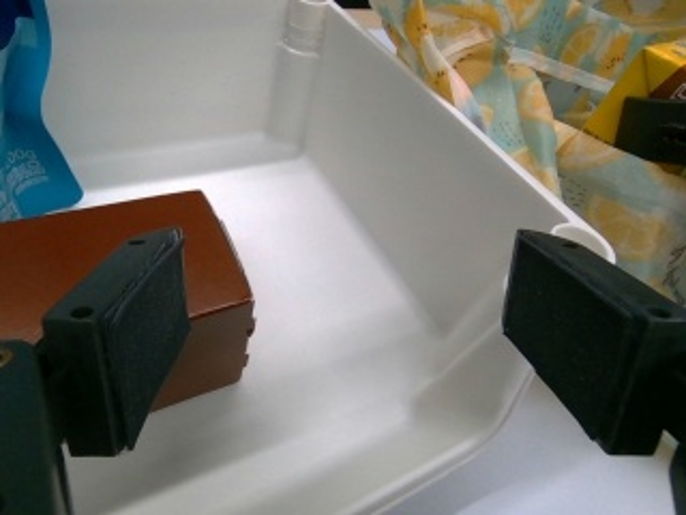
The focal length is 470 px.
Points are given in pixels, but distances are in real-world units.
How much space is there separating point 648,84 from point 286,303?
0.17 m

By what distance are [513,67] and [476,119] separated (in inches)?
2.95

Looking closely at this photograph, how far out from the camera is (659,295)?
79mm

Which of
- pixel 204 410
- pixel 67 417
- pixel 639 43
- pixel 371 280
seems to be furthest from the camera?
pixel 639 43

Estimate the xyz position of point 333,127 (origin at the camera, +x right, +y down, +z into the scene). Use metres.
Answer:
(-0.005, -0.066, 0.238)

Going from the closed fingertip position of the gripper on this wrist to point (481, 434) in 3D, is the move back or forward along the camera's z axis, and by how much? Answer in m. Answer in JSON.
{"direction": "forward", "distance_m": 0.034}

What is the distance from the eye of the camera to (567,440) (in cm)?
18.7

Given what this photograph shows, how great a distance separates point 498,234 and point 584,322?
0.284ft

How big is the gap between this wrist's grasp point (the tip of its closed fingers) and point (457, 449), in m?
0.07

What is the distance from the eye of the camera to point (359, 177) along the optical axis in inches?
8.98

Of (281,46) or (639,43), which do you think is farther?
(639,43)

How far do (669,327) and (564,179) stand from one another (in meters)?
0.14

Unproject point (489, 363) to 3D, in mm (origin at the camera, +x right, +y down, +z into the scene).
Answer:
(45, 32, 144)

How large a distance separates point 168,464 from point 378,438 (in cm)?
7.2

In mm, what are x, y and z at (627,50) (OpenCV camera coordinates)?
(161, -118, 272)

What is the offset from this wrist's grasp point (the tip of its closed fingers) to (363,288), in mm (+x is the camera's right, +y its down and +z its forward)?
(6, 7, 99)

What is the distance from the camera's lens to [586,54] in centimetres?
26.1

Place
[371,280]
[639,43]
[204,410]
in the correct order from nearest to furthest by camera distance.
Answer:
[204,410], [371,280], [639,43]

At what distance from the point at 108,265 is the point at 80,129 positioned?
0.17 meters

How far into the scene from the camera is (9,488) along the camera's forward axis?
46 mm

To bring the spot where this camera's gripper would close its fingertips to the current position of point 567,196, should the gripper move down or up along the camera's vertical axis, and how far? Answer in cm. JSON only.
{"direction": "up", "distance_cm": 3.3}

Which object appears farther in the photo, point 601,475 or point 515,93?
point 515,93

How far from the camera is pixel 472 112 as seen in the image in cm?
17.8

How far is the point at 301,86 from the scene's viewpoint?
0.802ft

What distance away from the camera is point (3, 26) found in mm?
136

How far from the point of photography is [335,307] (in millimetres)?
202

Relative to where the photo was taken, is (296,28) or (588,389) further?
(296,28)
